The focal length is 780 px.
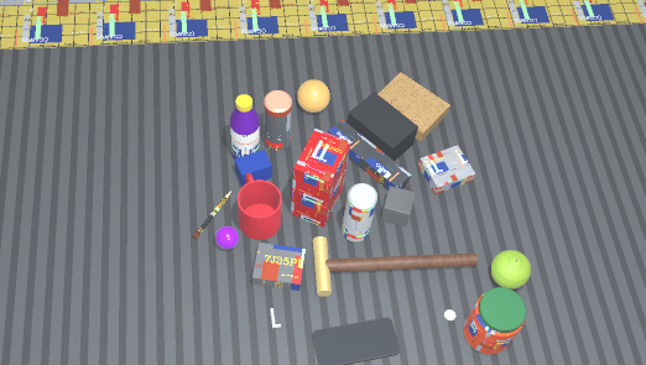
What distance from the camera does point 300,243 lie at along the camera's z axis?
147.0cm

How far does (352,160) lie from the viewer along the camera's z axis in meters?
1.574

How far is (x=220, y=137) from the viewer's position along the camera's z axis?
1.586 meters

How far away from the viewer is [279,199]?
1.443 metres

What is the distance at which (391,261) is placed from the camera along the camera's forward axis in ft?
4.705

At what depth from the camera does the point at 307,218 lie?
1.487 metres

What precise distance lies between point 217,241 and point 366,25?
4.533ft

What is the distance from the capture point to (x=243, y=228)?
1.456 meters

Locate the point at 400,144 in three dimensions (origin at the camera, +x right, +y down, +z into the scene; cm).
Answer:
(15.2, -7.5, 153.9)

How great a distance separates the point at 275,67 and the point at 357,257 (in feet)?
1.607

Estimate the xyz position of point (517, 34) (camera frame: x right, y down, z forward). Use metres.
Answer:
(0.441, -0.335, 1.791)

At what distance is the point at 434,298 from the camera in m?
1.428

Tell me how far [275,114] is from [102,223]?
0.385 m

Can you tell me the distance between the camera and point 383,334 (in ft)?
4.511

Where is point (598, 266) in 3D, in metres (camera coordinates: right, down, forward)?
(0.525, 0.161, 1.486)

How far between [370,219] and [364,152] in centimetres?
18.0
